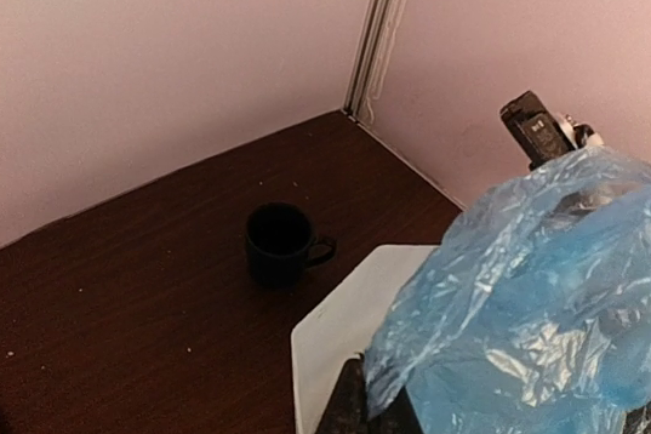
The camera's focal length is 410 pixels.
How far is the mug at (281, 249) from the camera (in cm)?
53.6
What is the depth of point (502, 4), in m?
0.605
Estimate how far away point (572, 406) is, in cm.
8.4
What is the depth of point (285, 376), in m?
0.446
